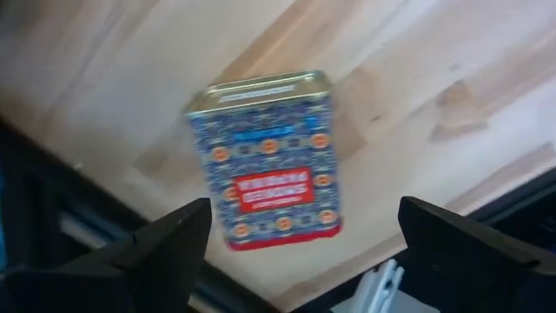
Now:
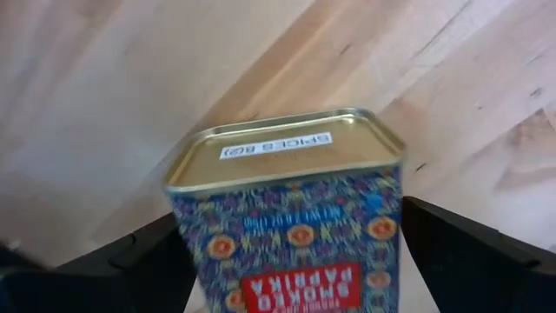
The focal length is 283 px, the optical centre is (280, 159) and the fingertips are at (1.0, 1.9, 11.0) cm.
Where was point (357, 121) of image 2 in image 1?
[314, 79]
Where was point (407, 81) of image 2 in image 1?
[364, 54]
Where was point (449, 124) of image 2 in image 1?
[394, 88]
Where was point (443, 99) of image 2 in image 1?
[390, 69]
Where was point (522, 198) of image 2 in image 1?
[450, 147]
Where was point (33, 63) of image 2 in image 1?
[106, 32]
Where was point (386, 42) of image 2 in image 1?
[349, 26]
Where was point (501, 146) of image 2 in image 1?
[433, 106]
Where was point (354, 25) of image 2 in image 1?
[328, 13]
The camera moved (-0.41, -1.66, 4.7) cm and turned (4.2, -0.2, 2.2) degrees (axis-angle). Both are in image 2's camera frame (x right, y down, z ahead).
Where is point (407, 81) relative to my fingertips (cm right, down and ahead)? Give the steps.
Same point in image 1: (364, 54)
Lens distortion: small
With the camera's turn undone = (364, 54) rotated by (-4.2, 0.2, -2.2) degrees = (359, 74)
Disparity in x = 359 − 407 = -48 px
Pixels from centre = 359 − 280 = 79 px
Depth = (focal length × move right − pixels from centre × move ahead) / disparity = (283 × (-0.41) − 79 × 4.7) / (-48) = (-116.03 − 371.3) / (-48) = -487.33 / (-48) = 10.2 cm
Right of the camera = (x − centre x) × depth / focal length = (407 − 280) × 10.2 / 283 = 4.6 cm
Down from the camera = (y − centre y) × depth / focal length = (81 − 159) × 10.2 / 283 = -2.8 cm
Offset = (right, down, depth) − fingertips = (4.6, -2.8, 10.2) − (1.0, 1.9, 11.0) = (3.6, -4.7, -0.8) cm
Is that point where the fingertips would close? no
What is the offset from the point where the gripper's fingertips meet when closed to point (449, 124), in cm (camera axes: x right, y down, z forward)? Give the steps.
Same point in image 1: (394, 88)
Lens distortion: small
With the camera's turn undone = (394, 88) rotated by (-4.2, 0.2, -2.2) degrees = (391, 105)
Disparity in x = 391 − 449 = -58 px
Pixels from centre = 391 − 280 = 111 px
Depth = (focal length × move right − pixels from centre × move ahead) / disparity = (283 × (-0.41) − 111 × 4.7) / (-58) = (-116.03 − 521.7) / (-58) = -637.73 / (-58) = 11.0 cm
Right of the camera = (x − centre x) × depth / focal length = (449 − 280) × 11.0 / 283 = 6.6 cm
Down from the camera = (y − centre y) × depth / focal length = (124 − 159) × 11.0 / 283 = -1.4 cm
Offset = (right, down, depth) − fingertips = (6.6, -1.4, 11.0) − (1.0, 1.9, 11.0) = (5.6, -3.3, 0.0) cm
Is that point where the fingertips would close? no
